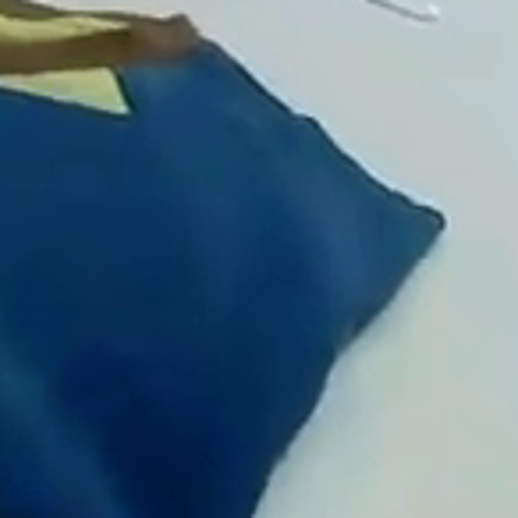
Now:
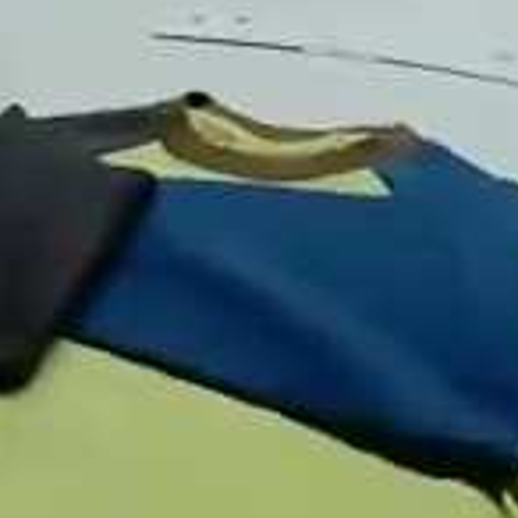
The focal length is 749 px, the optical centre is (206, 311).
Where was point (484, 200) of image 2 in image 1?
[259, 136]
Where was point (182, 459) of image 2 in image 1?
out of view
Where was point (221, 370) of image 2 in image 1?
out of view
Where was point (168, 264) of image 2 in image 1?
out of view
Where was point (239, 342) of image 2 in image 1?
out of view
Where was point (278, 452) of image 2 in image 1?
out of view
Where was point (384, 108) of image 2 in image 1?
out of view
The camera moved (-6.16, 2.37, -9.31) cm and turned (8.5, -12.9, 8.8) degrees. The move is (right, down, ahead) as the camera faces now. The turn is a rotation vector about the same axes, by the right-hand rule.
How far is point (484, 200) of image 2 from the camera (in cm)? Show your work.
In image 1: (259, 136)
Lens distortion: too large to triangulate
Depth ≈ 31.1 cm
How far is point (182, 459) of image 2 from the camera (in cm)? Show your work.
In image 1: out of view, so can't triangulate
Depth ≈ 22.5 cm
